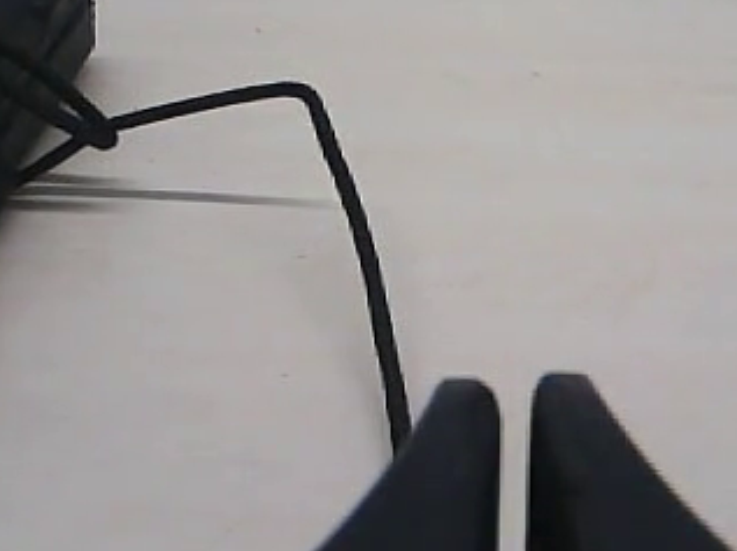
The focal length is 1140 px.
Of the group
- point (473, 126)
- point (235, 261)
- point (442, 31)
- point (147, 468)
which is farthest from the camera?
point (442, 31)

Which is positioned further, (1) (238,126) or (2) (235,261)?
(1) (238,126)

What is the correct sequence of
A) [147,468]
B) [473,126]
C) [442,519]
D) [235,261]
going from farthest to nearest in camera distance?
1. [473,126]
2. [235,261]
3. [147,468]
4. [442,519]

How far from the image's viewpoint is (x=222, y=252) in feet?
1.510

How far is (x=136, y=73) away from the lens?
0.575 meters

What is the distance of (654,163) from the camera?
1.661 feet

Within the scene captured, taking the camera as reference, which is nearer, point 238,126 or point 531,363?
point 531,363

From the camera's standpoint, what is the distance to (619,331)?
419 millimetres

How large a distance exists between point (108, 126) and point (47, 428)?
0.139 metres

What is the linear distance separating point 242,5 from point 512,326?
0.298 meters

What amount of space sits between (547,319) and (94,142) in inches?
7.71

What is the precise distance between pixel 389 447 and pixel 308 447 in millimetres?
26

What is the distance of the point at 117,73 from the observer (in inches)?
22.62

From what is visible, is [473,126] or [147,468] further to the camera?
[473,126]

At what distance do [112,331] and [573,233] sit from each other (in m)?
0.184

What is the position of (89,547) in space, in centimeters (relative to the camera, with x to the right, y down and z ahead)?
(-8.0, 7.8, 35.1)

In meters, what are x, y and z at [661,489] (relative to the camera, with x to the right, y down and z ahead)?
(0.024, 0.017, 0.092)

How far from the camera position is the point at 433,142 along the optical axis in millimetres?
522

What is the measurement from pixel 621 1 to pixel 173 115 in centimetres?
29.8

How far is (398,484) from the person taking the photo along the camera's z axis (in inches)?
3.69

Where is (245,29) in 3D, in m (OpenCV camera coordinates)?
(-0.065, -0.131, 0.612)

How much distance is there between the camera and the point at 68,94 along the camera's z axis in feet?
1.564

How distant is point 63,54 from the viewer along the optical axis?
52.0cm
